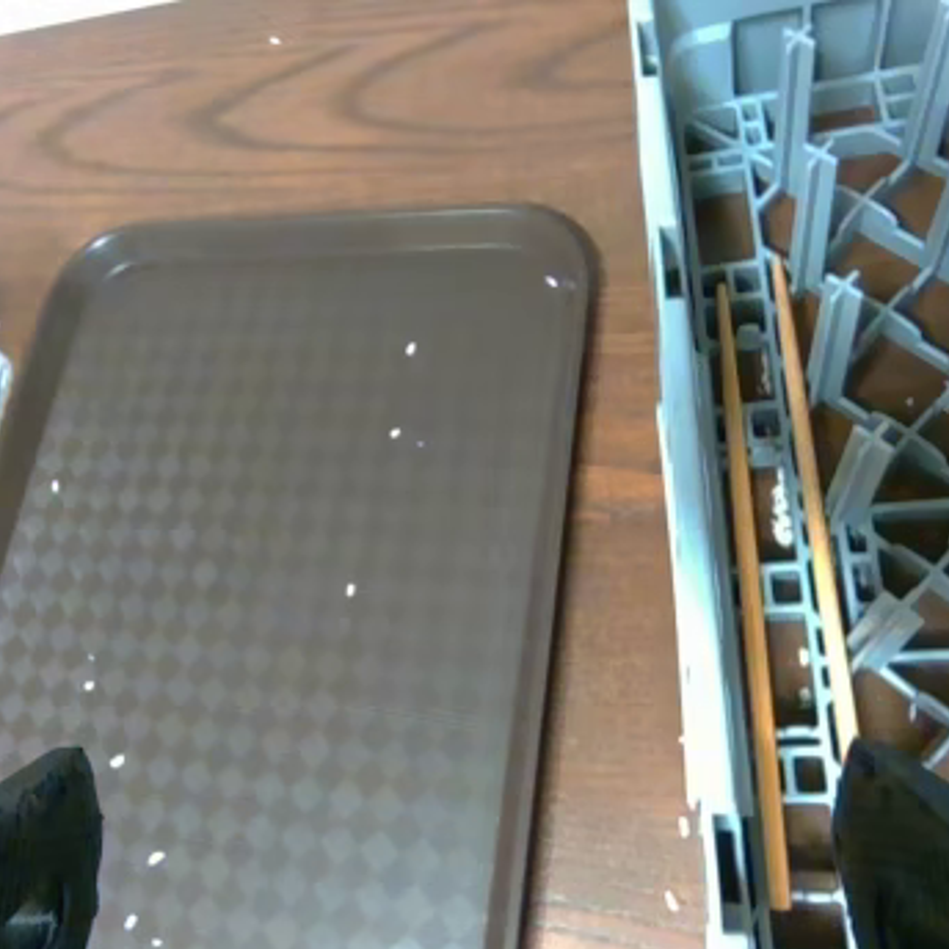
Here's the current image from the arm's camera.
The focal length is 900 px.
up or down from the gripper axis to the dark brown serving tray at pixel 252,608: Down.
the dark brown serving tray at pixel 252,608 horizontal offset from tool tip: Left by 10 centimeters.
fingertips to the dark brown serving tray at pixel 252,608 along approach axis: 27 centimeters.
